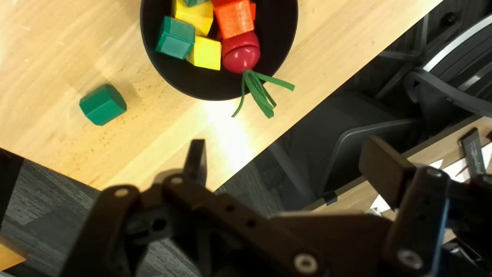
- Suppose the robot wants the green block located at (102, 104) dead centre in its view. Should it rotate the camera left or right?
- Left.
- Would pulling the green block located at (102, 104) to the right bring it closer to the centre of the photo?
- Yes.
